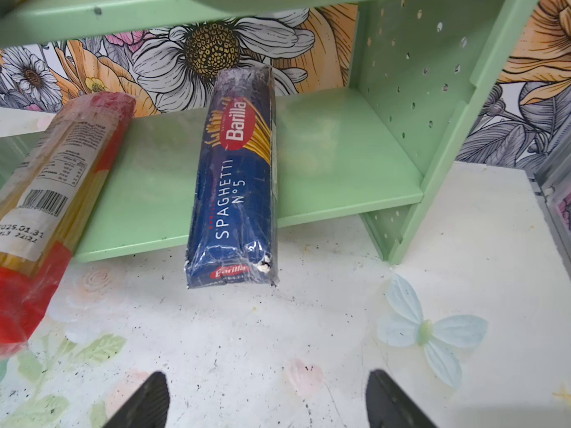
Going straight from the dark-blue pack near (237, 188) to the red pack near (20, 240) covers 15 centimetres.
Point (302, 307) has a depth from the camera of 32 centimetres.
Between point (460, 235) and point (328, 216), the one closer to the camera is point (328, 216).
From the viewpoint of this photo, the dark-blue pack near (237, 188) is 20 centimetres away.
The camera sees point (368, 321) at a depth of 31 centimetres.
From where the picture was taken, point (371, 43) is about 33 centimetres away.
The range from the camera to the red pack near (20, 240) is 18 centimetres.
